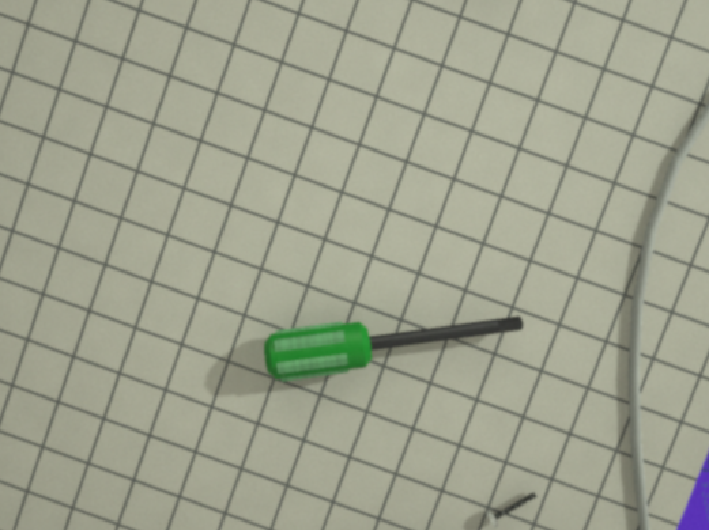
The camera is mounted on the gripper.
The picture puts the screwdriver located at (355, 345) at a depth of 21.6 centimeters.
The estimated depth of the spot at pixel (708, 480) from the camera is 24.5 centimeters.
The camera sees the bolt located at (509, 508) at a depth of 23.7 centimeters.
In this image, the depth of the spot at pixel (585, 387) is roughly 24.1 centimeters.
A straight line from the screwdriver located at (355, 345) to the bolt located at (509, 508) would be 10.0 centimeters long.
Measured from the camera, the spot at pixel (604, 324) is 24.0 centimeters away.
Straight-line distance, the spot at pixel (8, 330) to the spot at pixel (585, 387): 25.2 centimeters.
In camera coordinates, the spot at pixel (525, 318) has a depth of 23.9 centimeters.
